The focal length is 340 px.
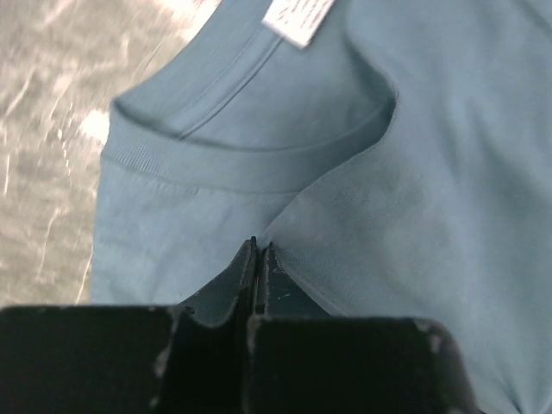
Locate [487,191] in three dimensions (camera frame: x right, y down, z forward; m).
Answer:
(0.103, -0.009, 0.162)

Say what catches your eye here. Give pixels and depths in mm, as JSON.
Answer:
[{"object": "small white neck label", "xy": [297, 19], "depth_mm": 133}, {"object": "grey-blue t-shirt", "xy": [431, 216], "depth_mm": 161}]

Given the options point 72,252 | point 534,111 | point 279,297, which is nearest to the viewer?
point 279,297

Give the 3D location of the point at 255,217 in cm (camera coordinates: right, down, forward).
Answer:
(-0.9, 0.4, 16.7)

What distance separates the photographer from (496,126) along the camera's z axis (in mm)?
153

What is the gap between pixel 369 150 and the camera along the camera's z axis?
15.4cm

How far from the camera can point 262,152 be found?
0.514 feet

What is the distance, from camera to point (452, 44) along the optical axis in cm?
14.3

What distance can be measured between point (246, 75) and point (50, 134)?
9.5 cm

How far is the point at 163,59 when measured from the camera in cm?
14.6

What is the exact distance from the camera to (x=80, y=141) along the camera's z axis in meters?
0.16

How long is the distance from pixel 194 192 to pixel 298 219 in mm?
51

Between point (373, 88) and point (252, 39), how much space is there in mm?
57

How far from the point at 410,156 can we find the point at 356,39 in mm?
56

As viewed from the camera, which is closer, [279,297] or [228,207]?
[279,297]

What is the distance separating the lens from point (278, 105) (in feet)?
0.49

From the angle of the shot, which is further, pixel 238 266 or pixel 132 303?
pixel 132 303

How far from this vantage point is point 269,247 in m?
0.14
